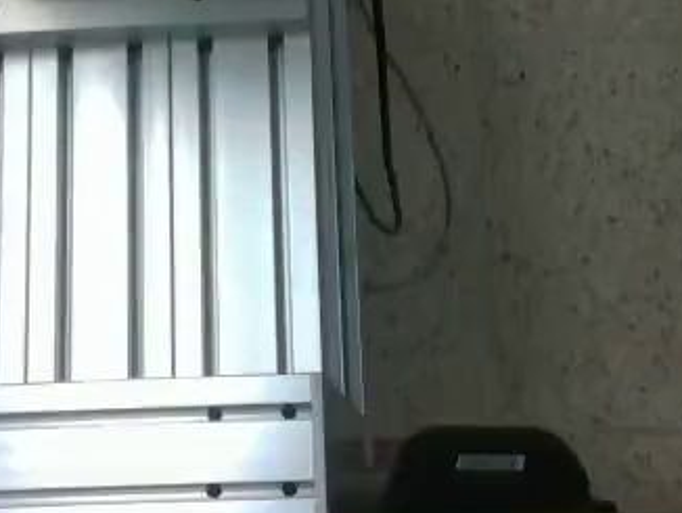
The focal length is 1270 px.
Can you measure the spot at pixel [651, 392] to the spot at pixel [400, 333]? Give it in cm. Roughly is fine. The distance is about 26 centimetres.
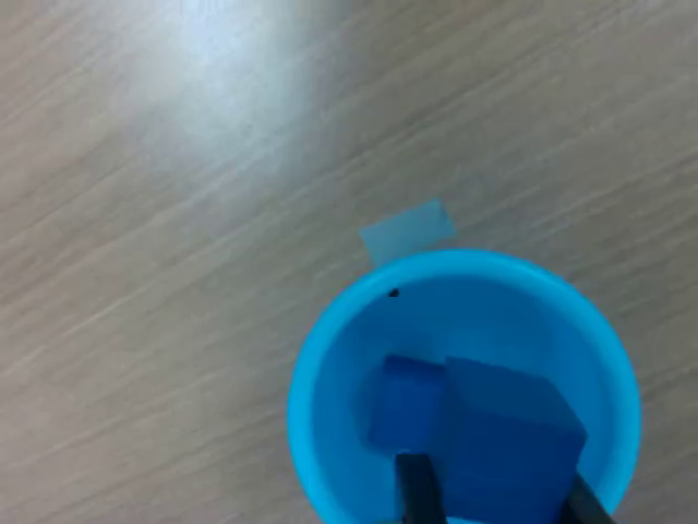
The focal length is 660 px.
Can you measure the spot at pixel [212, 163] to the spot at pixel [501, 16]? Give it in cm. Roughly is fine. The distance is about 12 centimetres.
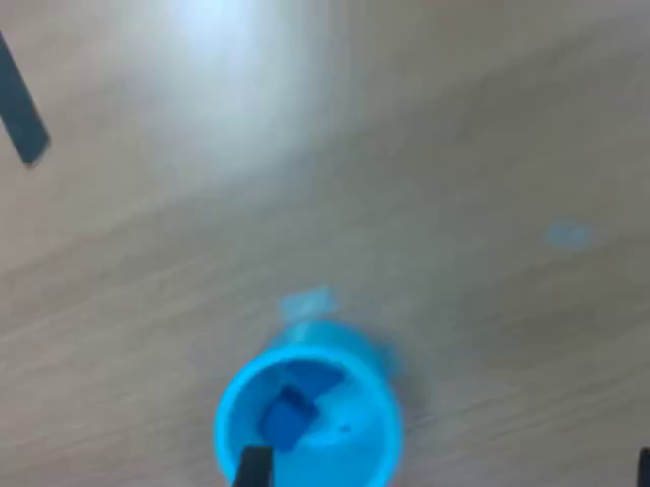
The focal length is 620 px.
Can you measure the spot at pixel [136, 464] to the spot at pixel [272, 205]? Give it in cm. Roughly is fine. The distance is about 20 centimetres.
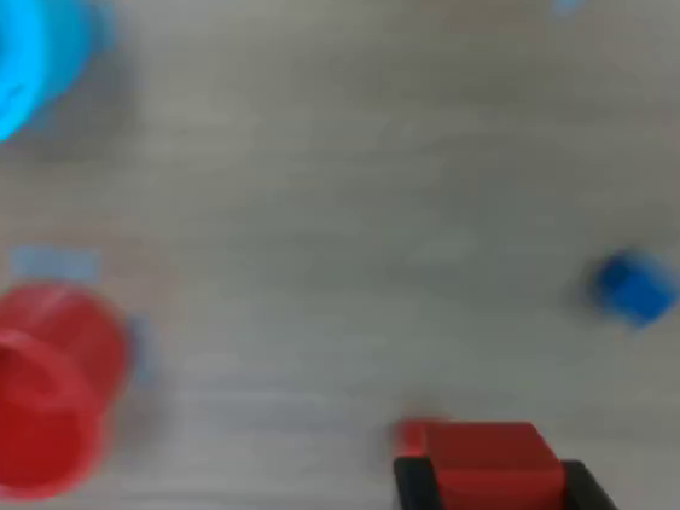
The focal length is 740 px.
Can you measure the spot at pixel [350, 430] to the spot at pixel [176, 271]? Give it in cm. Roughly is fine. The distance is about 13 centimetres.
